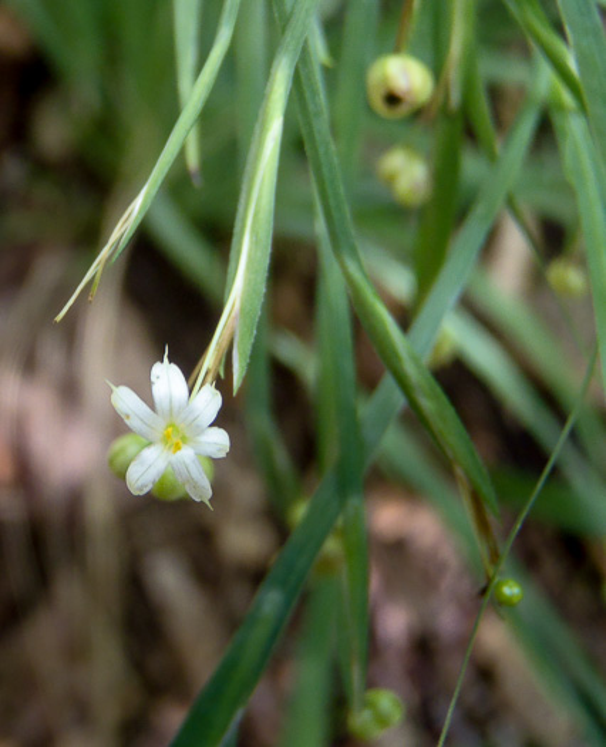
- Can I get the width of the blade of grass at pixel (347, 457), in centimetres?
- 0.3 centimetres
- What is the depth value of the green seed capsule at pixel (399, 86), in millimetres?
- 97 millimetres or so.
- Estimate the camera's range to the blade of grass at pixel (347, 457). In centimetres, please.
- Roughly 9.7 centimetres.
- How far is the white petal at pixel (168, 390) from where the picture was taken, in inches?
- 3.1 inches.
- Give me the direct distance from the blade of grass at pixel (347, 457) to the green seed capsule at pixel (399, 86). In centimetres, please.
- Just about 3.0 centimetres.
